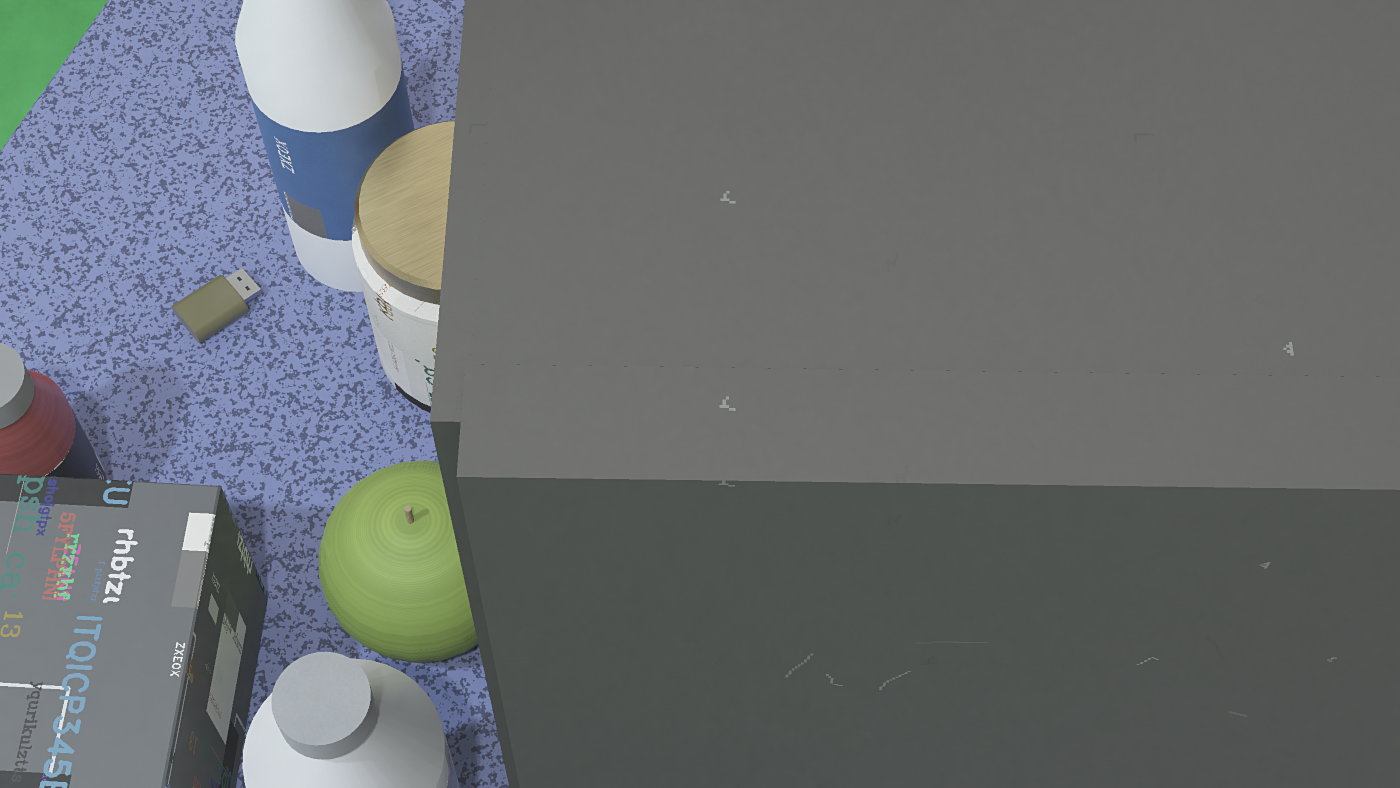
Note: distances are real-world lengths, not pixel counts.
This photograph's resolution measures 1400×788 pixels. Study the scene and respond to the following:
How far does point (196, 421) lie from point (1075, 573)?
66.0cm

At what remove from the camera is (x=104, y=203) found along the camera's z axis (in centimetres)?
90.9

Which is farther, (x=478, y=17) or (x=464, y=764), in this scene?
(x=464, y=764)

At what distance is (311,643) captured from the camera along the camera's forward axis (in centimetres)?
81.0

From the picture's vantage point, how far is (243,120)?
3.057 feet

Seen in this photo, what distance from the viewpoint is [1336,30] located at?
258mm

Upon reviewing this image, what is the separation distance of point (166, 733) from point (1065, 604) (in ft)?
1.618

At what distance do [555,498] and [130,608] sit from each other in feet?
1.687

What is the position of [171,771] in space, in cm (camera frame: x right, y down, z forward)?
(-17.5, 12.5, 68.7)

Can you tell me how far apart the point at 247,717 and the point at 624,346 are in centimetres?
59.7

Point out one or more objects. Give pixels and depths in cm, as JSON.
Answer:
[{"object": "plug", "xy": [216, 304], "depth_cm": 87.3}]

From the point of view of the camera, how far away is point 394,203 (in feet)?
2.574

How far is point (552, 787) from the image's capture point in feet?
1.047

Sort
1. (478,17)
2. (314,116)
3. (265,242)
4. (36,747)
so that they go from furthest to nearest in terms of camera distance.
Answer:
(265,242) → (314,116) → (36,747) → (478,17)

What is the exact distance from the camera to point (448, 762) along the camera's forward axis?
2.240 ft

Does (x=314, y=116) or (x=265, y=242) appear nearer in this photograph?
(x=314, y=116)

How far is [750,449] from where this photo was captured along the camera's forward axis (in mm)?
228

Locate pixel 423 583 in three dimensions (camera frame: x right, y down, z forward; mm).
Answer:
(-101, 69, 752)
